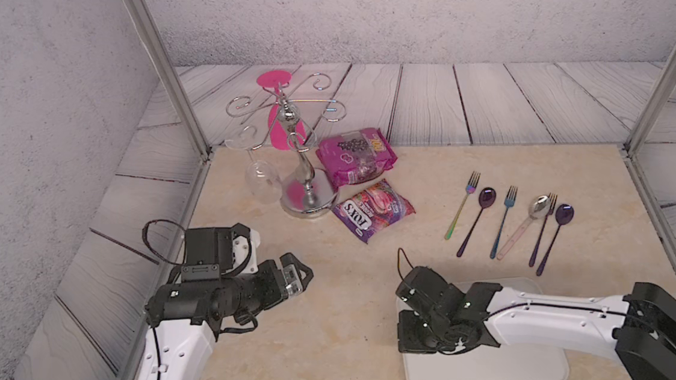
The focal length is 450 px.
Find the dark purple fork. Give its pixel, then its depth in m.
(552, 198), 1.110 m
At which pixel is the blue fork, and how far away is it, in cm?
(511, 195), 112.6 cm
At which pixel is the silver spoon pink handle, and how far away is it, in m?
(539, 208), 1.083 m
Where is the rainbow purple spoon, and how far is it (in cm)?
(486, 199), 110.9 cm
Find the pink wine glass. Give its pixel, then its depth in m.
(285, 130), 0.972 m
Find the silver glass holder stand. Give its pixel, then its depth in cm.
(307, 192), 111.9 cm
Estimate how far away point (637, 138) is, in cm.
122.5
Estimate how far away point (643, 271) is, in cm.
99.2
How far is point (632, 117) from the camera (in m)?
1.20
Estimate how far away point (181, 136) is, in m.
1.20
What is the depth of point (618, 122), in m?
1.22
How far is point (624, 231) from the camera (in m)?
1.07
